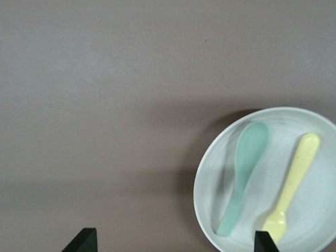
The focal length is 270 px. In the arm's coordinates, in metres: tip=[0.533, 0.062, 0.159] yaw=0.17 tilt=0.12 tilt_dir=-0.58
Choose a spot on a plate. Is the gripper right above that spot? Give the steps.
Plate: pixel (328, 184)
Going straight down, the gripper lands at: (172, 174)
Gap right in the image ~ 0.198 m
Gap up in the image ~ -0.021 m
Image right, in the arm's axes = (cos(yaw), sin(yaw)) = (cos(0.17), sin(0.17)) = (0.986, 0.169)
Image up, in the arm's axes = (-sin(yaw), cos(yaw)) = (-0.169, 0.986)
Move = gap right * image right + gap up * image up = 0.198 * (0.986, 0.169) + (-0.021) * (-0.169, 0.986) = (0.199, 0.013) m
Target = tip + move = (0.533, 0.062) + (0.199, 0.013) = (0.732, 0.075) m
Length of the move = sqrt(0.199**2 + 0.013**2) = 0.199 m
Lined up (within 0.02 m)? 0.199 >= 0.02, so no
